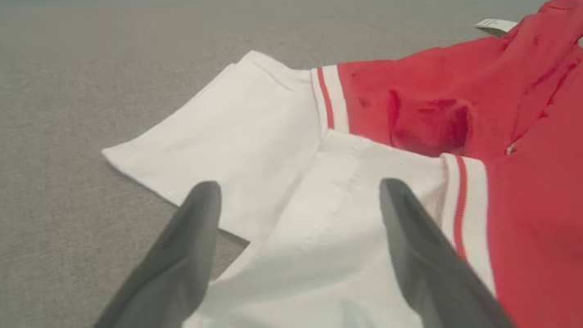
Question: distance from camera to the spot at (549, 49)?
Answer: 12.4 inches.

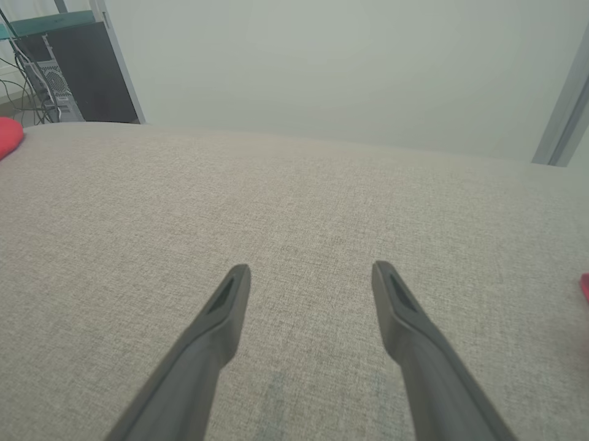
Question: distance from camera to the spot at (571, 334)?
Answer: 5.6 inches.

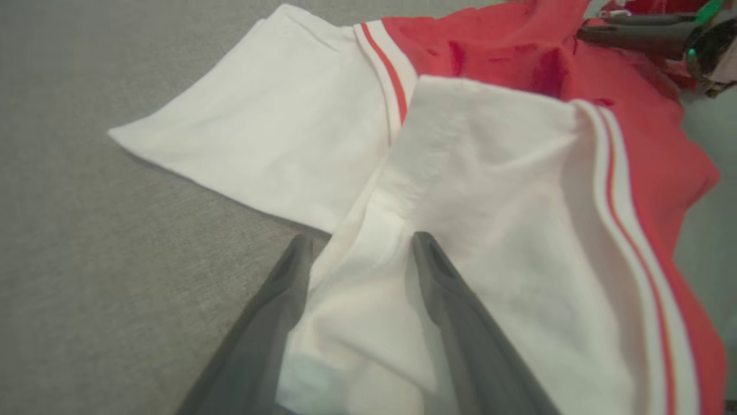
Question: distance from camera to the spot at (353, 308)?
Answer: 3.9 inches.

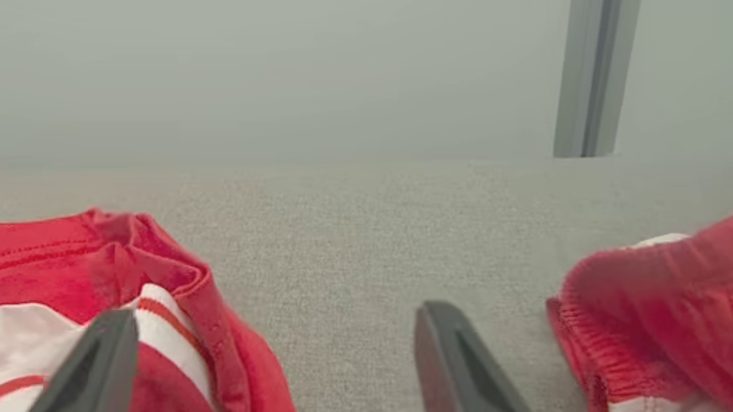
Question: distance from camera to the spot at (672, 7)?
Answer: 29.9 inches.

